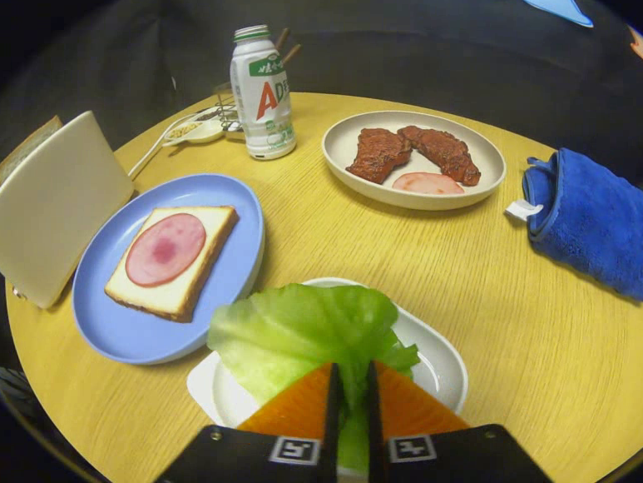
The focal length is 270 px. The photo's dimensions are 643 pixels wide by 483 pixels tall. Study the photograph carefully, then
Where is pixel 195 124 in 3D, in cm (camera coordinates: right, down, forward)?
(-24.9, -26.0, 44.1)

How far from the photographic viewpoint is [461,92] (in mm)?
427

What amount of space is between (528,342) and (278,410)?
17.5 cm

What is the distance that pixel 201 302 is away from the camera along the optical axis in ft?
0.610

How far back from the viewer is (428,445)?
5.2 centimetres

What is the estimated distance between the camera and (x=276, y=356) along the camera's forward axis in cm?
13.3

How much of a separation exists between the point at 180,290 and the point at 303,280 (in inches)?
3.68

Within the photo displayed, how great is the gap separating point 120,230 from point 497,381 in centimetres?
37.1

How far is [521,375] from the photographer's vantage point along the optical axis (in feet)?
0.408

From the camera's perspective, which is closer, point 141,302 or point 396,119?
point 141,302

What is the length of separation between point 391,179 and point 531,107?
426mm

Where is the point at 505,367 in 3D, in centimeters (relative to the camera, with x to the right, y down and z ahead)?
(12.0, 9.5, 13.2)

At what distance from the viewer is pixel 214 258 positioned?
8.18 inches

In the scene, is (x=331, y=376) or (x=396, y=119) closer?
(x=331, y=376)

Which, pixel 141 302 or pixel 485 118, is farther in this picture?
pixel 485 118

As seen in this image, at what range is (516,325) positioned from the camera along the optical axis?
0.153 metres

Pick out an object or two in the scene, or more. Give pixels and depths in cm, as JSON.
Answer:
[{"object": "white oval tray", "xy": [447, 366], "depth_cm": 13.3}]

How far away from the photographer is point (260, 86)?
24.5 centimetres
